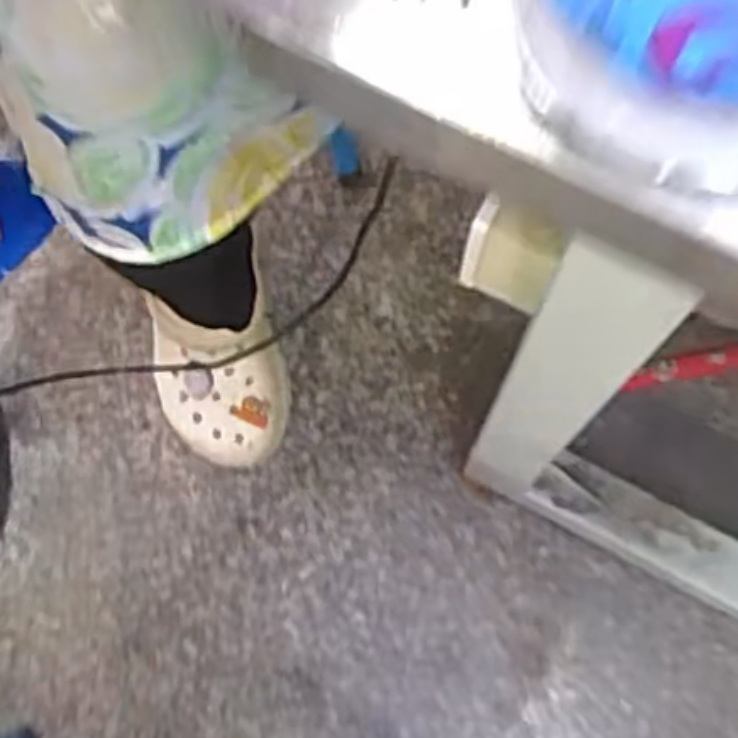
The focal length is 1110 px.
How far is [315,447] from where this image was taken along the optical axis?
996 millimetres

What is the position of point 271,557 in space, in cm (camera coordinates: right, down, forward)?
(-8.4, 16.2, 97.2)

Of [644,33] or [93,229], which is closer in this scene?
[644,33]

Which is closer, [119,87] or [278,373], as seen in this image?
[119,87]

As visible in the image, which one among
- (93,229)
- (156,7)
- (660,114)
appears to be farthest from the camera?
(93,229)

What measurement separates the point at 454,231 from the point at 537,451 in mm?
348

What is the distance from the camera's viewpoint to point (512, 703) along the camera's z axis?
0.942 meters

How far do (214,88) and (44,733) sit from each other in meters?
0.683

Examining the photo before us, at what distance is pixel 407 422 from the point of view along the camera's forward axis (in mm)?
997

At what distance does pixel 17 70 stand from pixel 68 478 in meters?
0.599

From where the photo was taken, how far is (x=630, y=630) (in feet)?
3.148

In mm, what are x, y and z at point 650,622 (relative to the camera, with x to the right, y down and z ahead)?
(243, 216, 963)

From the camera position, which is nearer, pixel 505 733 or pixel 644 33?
pixel 644 33

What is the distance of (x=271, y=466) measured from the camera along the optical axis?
99.3 centimetres

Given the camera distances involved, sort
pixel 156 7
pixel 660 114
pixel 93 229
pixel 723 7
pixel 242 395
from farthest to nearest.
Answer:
pixel 242 395 > pixel 93 229 > pixel 156 7 > pixel 660 114 > pixel 723 7

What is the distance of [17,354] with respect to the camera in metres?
1.025

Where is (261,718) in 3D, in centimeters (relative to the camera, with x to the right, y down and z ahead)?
(-9.0, 29.1, 94.9)

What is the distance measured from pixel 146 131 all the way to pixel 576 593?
0.650 meters

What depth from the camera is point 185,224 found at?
481 millimetres

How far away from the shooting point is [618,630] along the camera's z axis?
95.9 centimetres

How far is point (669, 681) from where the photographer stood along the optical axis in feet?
3.111

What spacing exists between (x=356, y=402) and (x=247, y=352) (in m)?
0.122

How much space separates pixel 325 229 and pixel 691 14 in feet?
2.735
